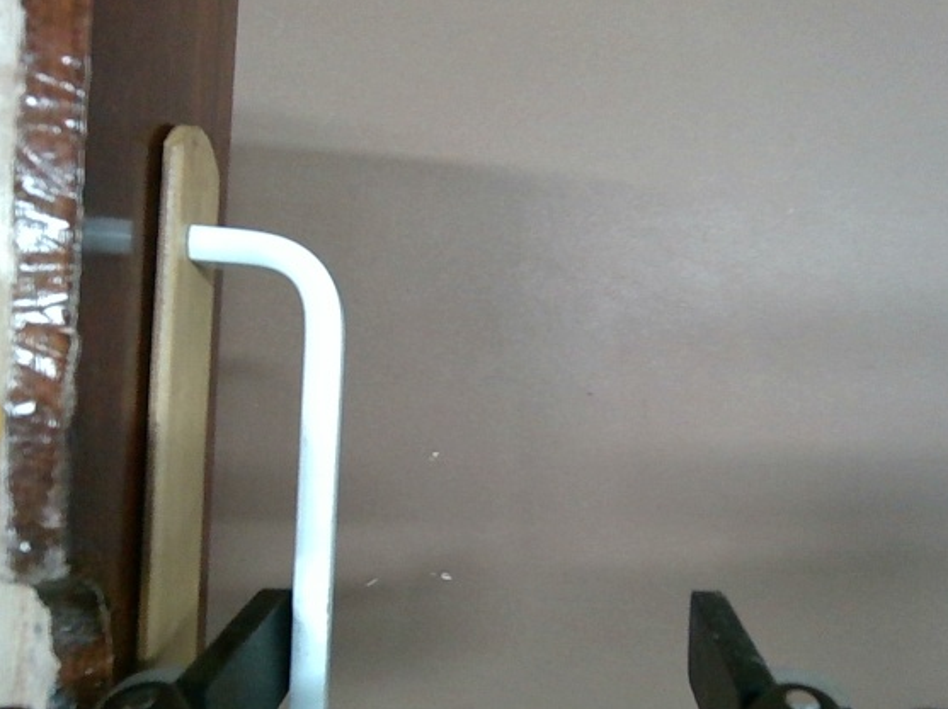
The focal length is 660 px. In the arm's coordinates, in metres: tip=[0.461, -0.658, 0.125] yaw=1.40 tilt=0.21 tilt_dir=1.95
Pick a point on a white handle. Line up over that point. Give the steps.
White handle: pixel (211, 243)
Going straight down, the gripper lands at: (460, 523)
Gap right in the picture ~ -0.061 m
Gap up in the picture ~ 0.091 m
Picture right, in the arm's axes = (cos(yaw), sin(yaw)) = (cos(1.40), sin(1.40)) = (0.170, 0.985)
Picture up, in the arm's axes = (-sin(yaw), cos(yaw)) = (-0.985, 0.170)
Move = gap right * picture right + gap up * picture up = -0.061 * (0.170, 0.985) + 0.091 * (-0.985, 0.170) = (-0.100, -0.045) m
New position = tip + move = (0.461, -0.658) + (-0.100, -0.045) = (0.361, -0.703) m
Distance to move = sqrt((-0.100)**2 + (-0.045)**2) = 0.110 m
Lined up already (within 0.02 m)? 0.110 >= 0.02, so no
